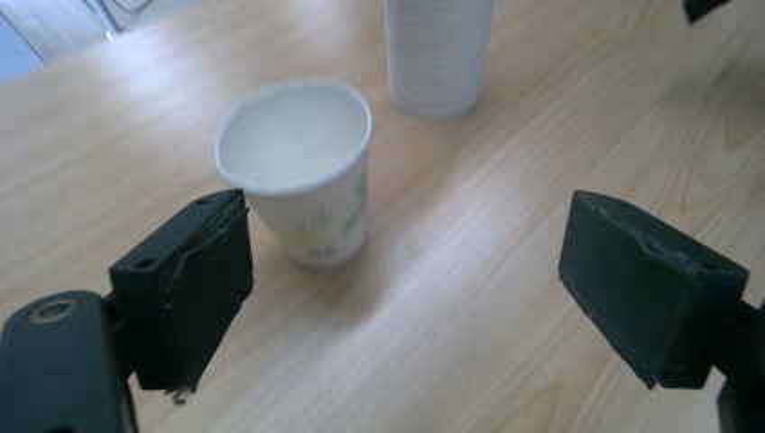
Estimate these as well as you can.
The real width of the cup at pixel (x=293, y=139) is roughly 6.3cm.
The camera is separated from the cup at pixel (x=293, y=139) by 20.5cm.
The span of the cup at pixel (x=293, y=139) along its longest direction is 9.1cm.
